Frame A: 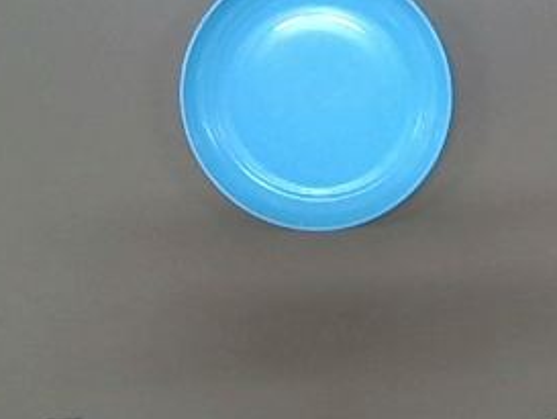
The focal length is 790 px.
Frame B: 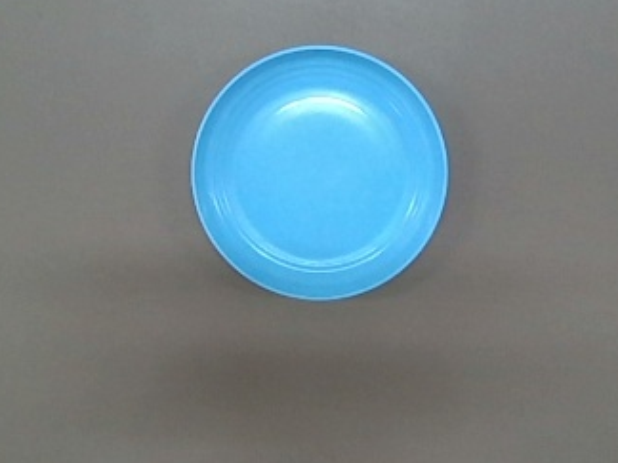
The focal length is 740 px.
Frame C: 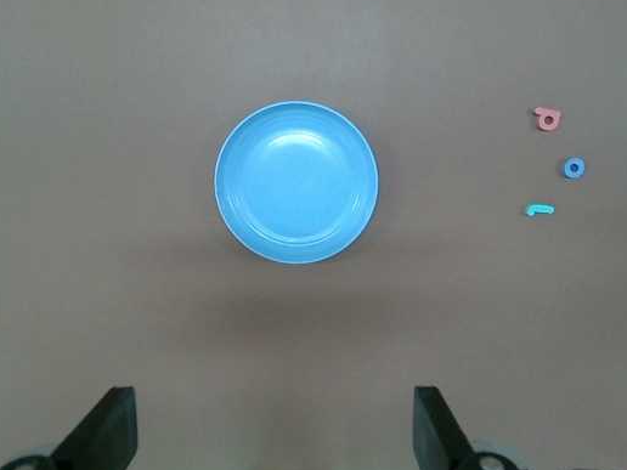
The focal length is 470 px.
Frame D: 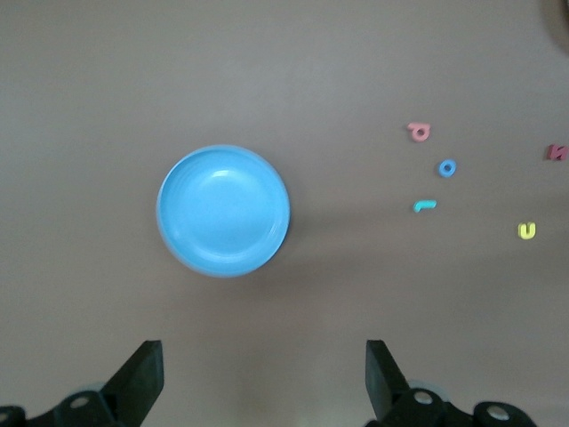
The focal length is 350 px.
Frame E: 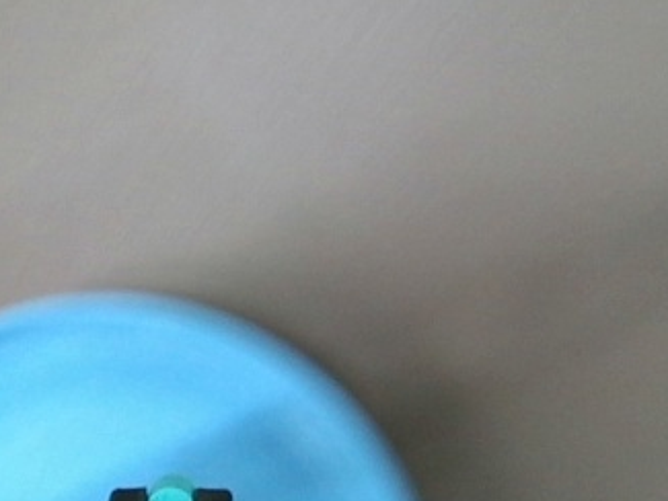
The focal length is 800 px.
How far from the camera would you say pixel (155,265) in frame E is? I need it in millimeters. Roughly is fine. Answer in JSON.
{"result_mm": 254}
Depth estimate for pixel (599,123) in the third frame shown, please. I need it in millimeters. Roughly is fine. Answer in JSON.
{"result_mm": 579}
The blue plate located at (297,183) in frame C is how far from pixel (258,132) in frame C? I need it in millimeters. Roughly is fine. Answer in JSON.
{"result_mm": 78}
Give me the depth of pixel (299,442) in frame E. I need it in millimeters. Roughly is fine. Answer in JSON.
{"result_mm": 248}
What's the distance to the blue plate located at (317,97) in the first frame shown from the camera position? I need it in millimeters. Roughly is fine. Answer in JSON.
{"result_mm": 588}
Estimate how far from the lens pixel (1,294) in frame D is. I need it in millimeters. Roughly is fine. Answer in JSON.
{"result_mm": 567}
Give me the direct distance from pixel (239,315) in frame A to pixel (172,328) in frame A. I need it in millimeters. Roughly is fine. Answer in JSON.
{"result_mm": 55}
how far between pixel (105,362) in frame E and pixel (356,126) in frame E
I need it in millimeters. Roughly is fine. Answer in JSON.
{"result_mm": 109}
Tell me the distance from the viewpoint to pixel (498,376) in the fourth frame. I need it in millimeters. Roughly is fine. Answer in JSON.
{"result_mm": 600}
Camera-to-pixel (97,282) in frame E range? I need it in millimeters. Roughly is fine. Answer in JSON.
{"result_mm": 254}
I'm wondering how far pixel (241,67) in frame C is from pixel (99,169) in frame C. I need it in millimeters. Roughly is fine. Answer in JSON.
{"result_mm": 221}
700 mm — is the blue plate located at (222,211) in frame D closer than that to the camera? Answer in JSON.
{"result": true}
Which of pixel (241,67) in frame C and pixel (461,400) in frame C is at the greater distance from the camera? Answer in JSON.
{"result": "pixel (461,400) in frame C"}
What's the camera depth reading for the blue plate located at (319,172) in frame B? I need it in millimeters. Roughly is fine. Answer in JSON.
{"result_mm": 589}
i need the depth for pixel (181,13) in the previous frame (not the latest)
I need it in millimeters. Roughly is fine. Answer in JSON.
{"result_mm": 485}
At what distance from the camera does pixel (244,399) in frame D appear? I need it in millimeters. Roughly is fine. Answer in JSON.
{"result_mm": 608}
